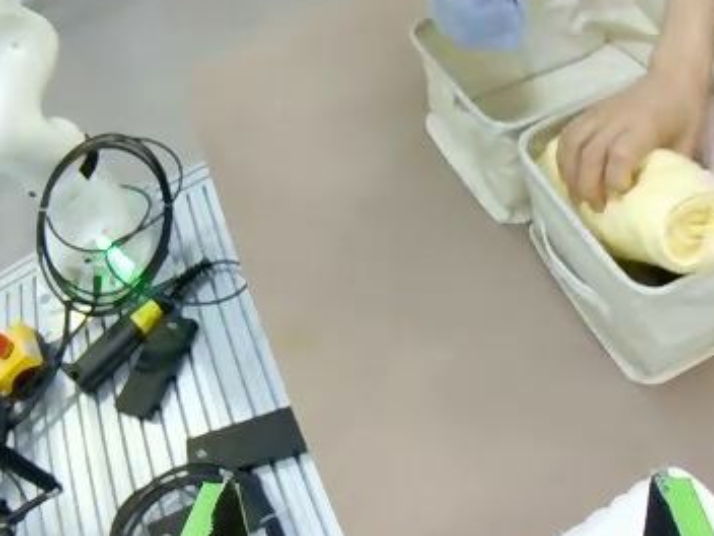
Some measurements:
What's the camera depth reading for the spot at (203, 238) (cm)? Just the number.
109.1

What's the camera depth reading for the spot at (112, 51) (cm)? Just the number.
308.8

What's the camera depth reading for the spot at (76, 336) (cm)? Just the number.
103.5

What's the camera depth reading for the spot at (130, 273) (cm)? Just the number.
106.0

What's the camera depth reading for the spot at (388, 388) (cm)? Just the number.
67.6

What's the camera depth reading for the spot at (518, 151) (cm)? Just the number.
63.0

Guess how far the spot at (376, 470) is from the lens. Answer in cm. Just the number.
63.0

